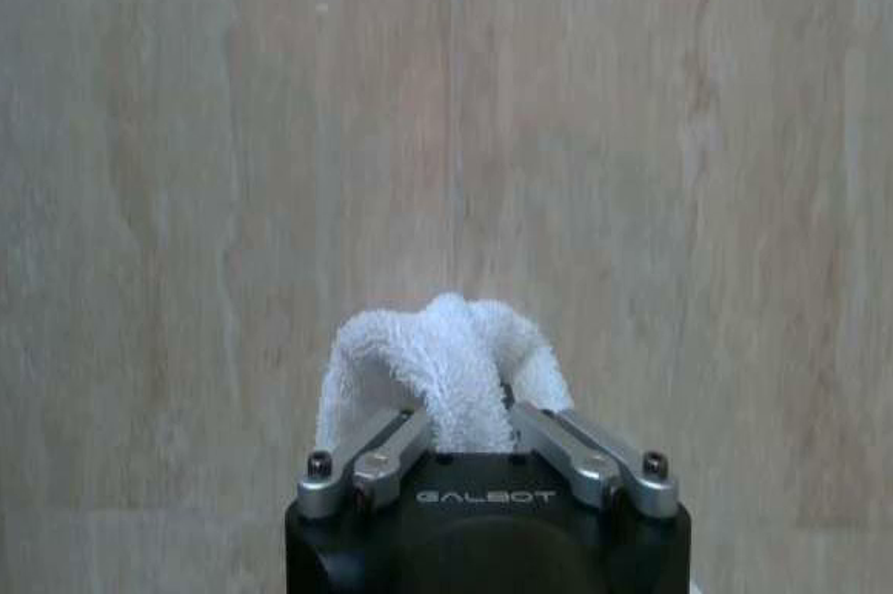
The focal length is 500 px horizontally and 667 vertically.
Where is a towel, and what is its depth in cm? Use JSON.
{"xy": [444, 359], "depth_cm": 16.0}
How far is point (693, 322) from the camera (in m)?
0.243
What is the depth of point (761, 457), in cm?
24.4
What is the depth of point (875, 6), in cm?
23.2
